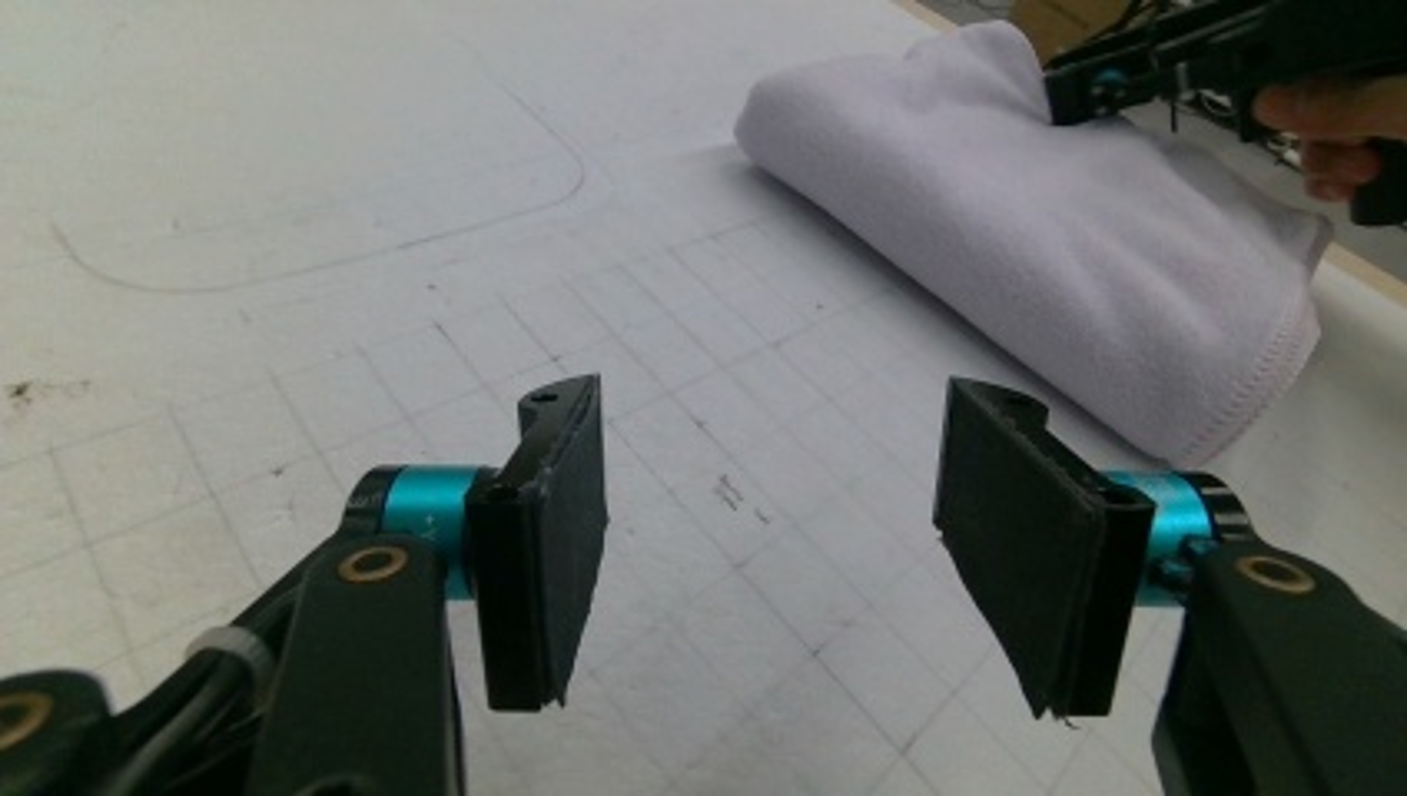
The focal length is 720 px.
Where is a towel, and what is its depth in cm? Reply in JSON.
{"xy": [1083, 233], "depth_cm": 22.7}
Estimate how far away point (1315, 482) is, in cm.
23.4
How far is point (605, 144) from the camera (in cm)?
26.4
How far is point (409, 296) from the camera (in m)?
0.19
